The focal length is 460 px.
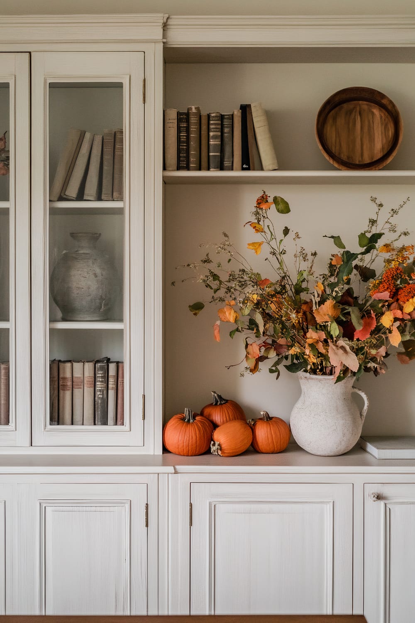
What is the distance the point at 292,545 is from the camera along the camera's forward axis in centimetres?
146

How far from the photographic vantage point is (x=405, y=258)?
1510 mm

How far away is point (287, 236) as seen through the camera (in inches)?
73.0

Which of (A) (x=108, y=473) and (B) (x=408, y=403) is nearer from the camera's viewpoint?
(A) (x=108, y=473)

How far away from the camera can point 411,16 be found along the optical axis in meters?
1.60

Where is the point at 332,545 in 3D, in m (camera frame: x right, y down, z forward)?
(0.39, 0.73, 1.45)

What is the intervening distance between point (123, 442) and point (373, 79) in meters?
1.69

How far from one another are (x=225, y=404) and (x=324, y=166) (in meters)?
1.02

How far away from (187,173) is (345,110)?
663 mm

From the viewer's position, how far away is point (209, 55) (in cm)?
176

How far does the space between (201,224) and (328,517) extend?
3.77ft

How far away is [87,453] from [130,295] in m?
0.56

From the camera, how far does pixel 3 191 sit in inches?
63.4

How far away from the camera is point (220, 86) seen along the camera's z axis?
186cm

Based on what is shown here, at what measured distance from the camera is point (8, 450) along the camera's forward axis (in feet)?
5.24

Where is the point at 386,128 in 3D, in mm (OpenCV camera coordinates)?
(666, -680, 1725)

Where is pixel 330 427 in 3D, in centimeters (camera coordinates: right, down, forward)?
(41, 38, 154)

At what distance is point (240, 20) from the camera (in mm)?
1608

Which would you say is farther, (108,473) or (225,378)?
(225,378)

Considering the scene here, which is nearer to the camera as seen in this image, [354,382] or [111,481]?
[111,481]

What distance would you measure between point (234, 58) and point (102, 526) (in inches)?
68.5
